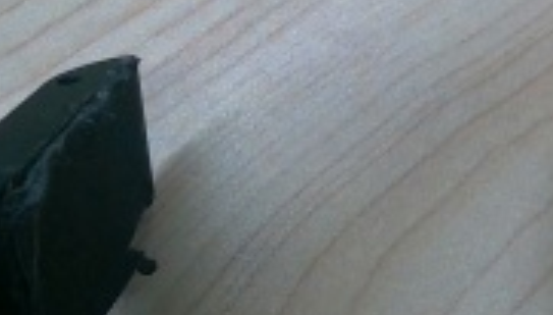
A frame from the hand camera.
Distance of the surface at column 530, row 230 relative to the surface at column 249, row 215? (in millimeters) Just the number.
42
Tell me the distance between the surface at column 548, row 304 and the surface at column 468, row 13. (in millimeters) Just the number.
50
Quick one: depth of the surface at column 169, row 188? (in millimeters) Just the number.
105
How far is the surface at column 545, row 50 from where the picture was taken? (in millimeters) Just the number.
107
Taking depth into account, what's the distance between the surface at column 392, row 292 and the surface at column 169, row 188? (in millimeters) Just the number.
37
